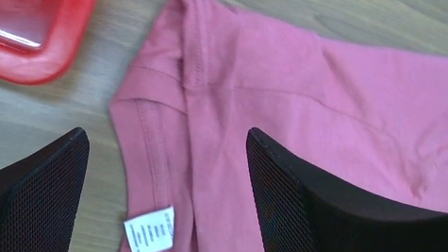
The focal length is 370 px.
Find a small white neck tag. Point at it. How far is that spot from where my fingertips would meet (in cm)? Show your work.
Where the fingertips would meet: pixel (164, 138), depth ≈ 14.9 cm
Small white neck tag: pixel (150, 232), depth ≈ 24.1 cm
Forward = object depth − fingertip depth = 24.1 − 14.9 = 9.2 cm
Right of the fingertips ≈ -1.3 cm
Down from the fingertips ≈ 7.4 cm
Straight-line distance = √(forward² + right² + down²) = √(9.2² + (-1.3)² + 7.4²) = 11.9 cm
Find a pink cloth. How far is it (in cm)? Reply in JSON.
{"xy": [382, 117], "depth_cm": 29.1}
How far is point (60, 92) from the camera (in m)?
0.237
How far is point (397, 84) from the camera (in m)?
0.295
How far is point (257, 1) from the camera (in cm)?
27.6
